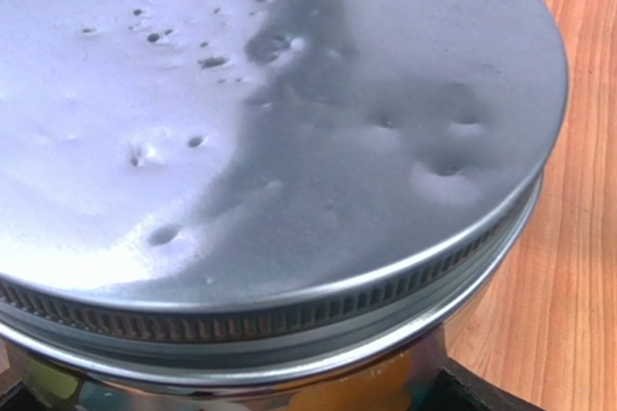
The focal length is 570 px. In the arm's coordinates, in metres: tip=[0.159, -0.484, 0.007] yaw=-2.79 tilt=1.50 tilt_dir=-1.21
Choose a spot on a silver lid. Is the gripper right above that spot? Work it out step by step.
Silver lid: pixel (206, 151)
Spot straight below the gripper: (241, 351)
Gap right in the image ≈ 0.003 m
Gap up in the image ≈ -0.028 m (measured parallel to the ground, though from here the point appears above the landing spot)
Image right, in the arm's axes = (cos(yaw), sin(yaw)) = (cos(-2.79), sin(-2.79)) = (-0.939, -0.344)
Image up, in the arm's axes = (-sin(yaw), cos(yaw)) = (0.344, -0.939)
Move = gap right · image right + gap up · image up = 0.003 · (-0.939, -0.344) + (-0.028) · (0.344, -0.939) = (-0.012, 0.025) m
Target = tip + move = (0.159, -0.484) + (-0.012, 0.025) = (0.147, -0.459) m
Length of the move = √((-0.012)² + 0.025²) = 0.028 m
Lined up (within 0.02 m)? 0.028 ≥ 0.02, so no
